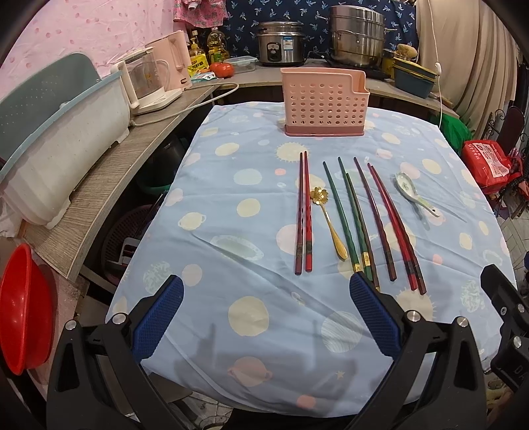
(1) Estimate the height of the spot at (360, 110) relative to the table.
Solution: Its height is 62 mm.
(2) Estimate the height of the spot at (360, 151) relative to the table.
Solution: Its height is 0 mm.
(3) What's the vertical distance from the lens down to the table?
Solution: The camera is at 225 mm.
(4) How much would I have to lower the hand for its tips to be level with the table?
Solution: I'd estimate 102 mm.
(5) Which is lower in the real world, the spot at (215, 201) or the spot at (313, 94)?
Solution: It's the spot at (215, 201).
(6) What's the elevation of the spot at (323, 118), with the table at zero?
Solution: Its height is 41 mm.
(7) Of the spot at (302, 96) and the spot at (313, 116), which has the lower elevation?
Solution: The spot at (313, 116) is lower.
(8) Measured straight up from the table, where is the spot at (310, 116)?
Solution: Its height is 44 mm.
